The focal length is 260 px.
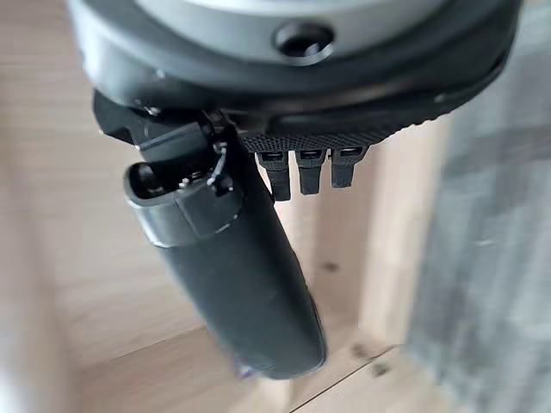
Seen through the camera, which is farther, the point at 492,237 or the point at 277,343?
the point at 492,237

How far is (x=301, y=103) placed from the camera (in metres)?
0.054

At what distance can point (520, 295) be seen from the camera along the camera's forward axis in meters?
0.536

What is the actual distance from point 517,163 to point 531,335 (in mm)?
354

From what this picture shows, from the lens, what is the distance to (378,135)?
0.242ft

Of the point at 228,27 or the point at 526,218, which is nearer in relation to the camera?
the point at 228,27

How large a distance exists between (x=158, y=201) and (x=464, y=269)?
0.737 meters

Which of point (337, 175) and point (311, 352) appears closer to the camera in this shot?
point (311, 352)

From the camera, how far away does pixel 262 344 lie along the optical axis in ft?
0.271

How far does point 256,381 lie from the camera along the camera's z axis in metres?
0.608

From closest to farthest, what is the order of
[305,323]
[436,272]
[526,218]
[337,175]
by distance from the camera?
[305,323] < [337,175] < [526,218] < [436,272]

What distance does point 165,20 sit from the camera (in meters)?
0.040

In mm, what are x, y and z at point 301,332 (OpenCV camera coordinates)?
(9, 39, 86)

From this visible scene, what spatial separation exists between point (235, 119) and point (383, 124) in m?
0.035

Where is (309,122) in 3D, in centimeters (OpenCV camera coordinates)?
(0.8, -2.1, 6.0)

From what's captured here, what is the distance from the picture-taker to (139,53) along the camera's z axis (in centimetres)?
4.4

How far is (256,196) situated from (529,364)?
0.778m

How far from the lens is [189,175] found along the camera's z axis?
6.5 cm

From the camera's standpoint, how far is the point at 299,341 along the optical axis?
86mm

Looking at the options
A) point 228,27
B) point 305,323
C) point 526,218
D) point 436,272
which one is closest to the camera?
point 228,27

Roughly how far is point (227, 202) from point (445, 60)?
0.175 ft

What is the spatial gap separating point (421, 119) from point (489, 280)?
69.7 centimetres

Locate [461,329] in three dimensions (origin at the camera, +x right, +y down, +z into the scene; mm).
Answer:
(453, 279, 634)
